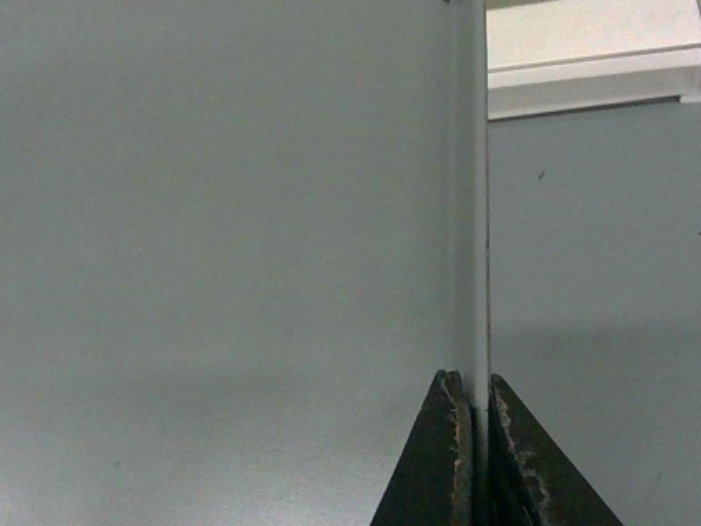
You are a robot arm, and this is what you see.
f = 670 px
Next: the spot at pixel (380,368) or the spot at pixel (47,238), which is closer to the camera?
The spot at pixel (380,368).

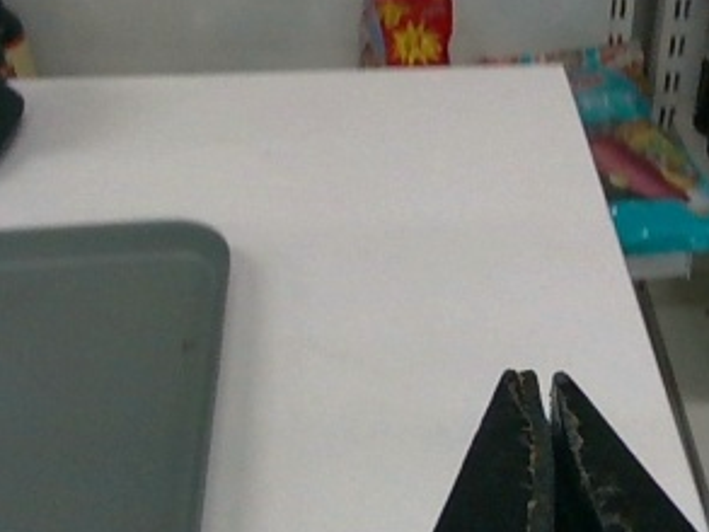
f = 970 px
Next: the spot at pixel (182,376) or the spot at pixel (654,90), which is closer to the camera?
The spot at pixel (182,376).

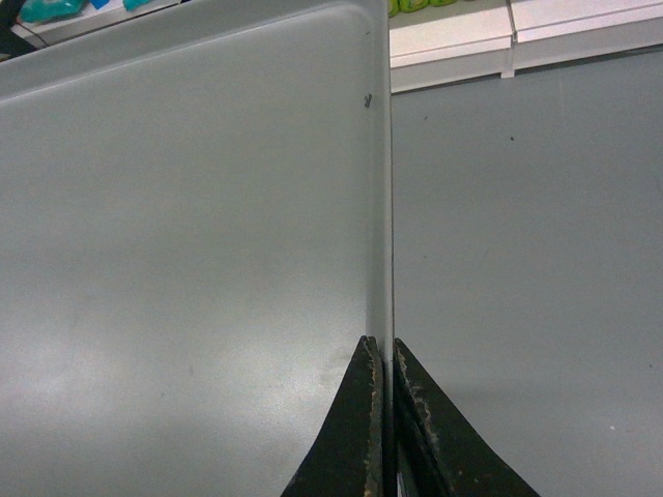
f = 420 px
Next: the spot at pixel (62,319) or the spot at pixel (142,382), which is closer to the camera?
The spot at pixel (142,382).

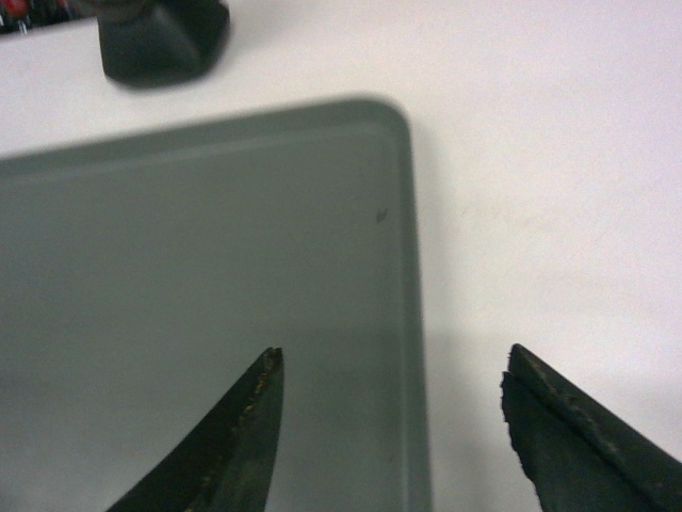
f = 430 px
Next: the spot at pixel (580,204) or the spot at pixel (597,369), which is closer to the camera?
The spot at pixel (597,369).

